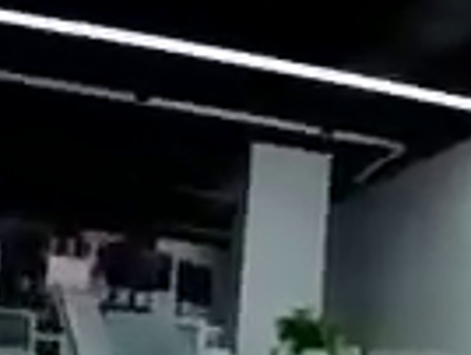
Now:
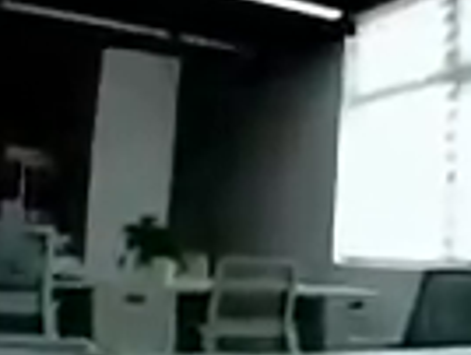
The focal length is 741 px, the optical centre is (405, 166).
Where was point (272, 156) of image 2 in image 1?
[424, 248]
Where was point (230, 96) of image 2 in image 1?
[382, 191]
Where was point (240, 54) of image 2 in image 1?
[391, 149]
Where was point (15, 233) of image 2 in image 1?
[166, 325]
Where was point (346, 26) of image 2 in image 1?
out of view
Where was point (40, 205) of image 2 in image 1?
[192, 298]
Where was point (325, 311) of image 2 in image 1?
out of view
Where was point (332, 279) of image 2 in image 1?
out of view
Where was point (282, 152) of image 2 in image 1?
[435, 245]
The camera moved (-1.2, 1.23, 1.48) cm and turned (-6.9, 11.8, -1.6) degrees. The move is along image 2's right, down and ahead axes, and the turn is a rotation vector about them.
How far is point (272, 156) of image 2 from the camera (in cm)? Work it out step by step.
Match in image 1: (424, 248)
Lens distortion: small
With the camera's turn undone = (424, 248) rotated by (6.9, -11.8, 1.6) degrees = (269, 157)
Parallax in x = 269 - 272 = -3 px, too small to triangulate
Estimated depth ≈ 598.2 cm
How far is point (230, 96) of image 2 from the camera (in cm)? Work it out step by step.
Match in image 1: (382, 191)
Lens distortion: small
With the camera's turn undone = (382, 191) rotated by (6.9, -11.8, 1.6) degrees = (226, 98)
Parallax in x = 226 - 230 = -4 px, too small to triangulate
Estimated depth ≈ 650.7 cm
